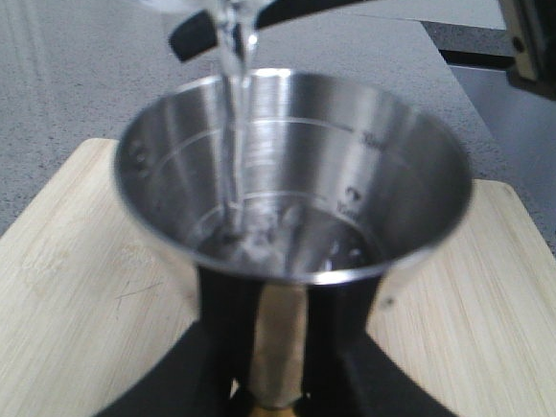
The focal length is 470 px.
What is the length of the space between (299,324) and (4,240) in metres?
0.214

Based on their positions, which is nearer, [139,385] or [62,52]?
[139,385]

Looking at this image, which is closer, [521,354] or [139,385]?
[139,385]

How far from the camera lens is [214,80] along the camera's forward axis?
7.4cm

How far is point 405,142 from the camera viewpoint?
73 millimetres

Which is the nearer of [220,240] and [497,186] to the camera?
[220,240]

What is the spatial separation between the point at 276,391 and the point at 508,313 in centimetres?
17.5

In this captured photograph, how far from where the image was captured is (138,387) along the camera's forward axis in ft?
0.246

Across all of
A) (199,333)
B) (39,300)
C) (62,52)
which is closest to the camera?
(199,333)

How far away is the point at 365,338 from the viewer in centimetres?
9.0

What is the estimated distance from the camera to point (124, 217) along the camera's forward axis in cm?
24.6

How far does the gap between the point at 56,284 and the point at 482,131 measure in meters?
0.351

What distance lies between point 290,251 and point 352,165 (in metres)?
0.019

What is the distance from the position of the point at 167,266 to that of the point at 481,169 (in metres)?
0.342

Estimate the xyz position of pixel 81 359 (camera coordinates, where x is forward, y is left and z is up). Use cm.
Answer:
(17.9, 7.3, -5.6)

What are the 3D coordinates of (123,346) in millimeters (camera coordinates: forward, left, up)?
(184, 59, -53)

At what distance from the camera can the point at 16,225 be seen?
0.233 meters

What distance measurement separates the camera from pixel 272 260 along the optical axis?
0.083 meters

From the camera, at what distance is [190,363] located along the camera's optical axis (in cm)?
8.2

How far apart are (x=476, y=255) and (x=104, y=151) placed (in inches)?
8.81

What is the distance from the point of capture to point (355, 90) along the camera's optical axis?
77 mm

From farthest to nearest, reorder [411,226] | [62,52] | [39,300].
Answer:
[62,52], [39,300], [411,226]

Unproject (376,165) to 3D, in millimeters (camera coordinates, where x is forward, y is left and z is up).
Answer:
(80, -17, 7)
